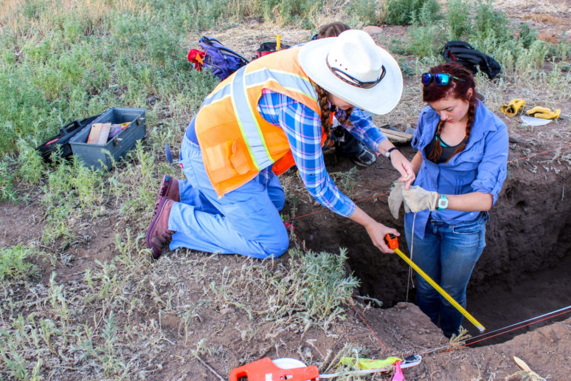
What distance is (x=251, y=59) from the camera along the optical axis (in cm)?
599

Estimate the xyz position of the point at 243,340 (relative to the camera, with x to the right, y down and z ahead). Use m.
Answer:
(-0.22, 0.79, 2.62)

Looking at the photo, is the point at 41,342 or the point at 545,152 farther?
the point at 545,152

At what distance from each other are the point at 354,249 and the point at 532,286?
170 cm

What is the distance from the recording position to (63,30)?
708 cm

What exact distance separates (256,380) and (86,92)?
4140 millimetres

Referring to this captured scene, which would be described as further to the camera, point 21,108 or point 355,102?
point 21,108

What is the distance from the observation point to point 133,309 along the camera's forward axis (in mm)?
2775

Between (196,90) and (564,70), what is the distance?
3953mm

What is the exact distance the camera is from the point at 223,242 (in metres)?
3.13

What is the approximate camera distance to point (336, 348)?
8.43 ft

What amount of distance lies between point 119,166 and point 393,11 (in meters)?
4.74

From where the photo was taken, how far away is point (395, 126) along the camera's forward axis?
14.5 ft

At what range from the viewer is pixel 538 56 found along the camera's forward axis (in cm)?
535

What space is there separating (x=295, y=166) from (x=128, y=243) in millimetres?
1490

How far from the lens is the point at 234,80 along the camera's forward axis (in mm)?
2763

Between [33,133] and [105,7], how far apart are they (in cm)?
406

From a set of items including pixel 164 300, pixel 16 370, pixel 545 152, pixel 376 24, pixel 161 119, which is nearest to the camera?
pixel 16 370

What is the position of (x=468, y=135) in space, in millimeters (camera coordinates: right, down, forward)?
(994, -302, 2713)

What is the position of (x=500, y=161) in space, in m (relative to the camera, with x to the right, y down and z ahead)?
(1.15, -0.16, 2.67)

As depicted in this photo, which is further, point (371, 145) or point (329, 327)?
point (371, 145)

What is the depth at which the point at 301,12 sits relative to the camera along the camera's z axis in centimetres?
766

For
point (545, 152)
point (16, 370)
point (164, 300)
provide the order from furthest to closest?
point (545, 152) → point (164, 300) → point (16, 370)
